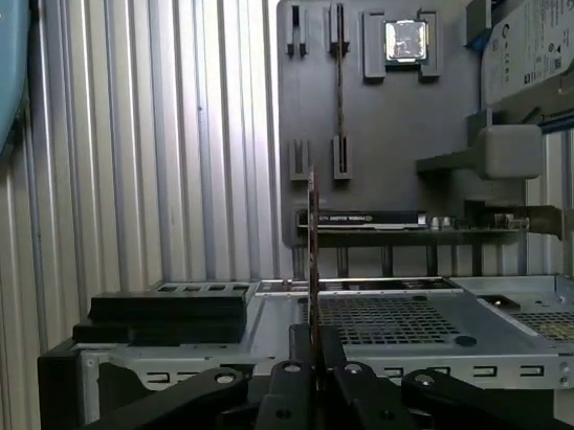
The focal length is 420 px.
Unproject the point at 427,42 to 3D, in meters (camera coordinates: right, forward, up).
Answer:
(0.116, 0.337, 0.142)

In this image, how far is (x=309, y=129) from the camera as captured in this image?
35.4 cm

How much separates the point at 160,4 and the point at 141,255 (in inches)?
8.74

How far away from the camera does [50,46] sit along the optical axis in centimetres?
36.1

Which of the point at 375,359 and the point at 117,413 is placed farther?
the point at 375,359

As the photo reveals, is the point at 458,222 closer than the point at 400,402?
No

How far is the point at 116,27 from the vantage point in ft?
1.178

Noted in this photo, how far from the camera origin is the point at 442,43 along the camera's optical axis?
0.339m

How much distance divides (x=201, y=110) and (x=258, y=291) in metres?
0.164

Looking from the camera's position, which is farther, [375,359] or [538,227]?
[538,227]

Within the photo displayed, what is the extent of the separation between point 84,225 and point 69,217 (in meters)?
0.015

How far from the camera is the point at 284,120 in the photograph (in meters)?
0.355

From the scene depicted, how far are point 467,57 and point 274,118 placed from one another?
171 mm

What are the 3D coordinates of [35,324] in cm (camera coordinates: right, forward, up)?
(-23.1, 37.5, -10.1)

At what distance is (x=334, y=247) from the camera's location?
36.6cm

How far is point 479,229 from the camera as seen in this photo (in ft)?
0.935

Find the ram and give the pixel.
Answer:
(312,258)

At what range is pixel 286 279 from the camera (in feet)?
1.203
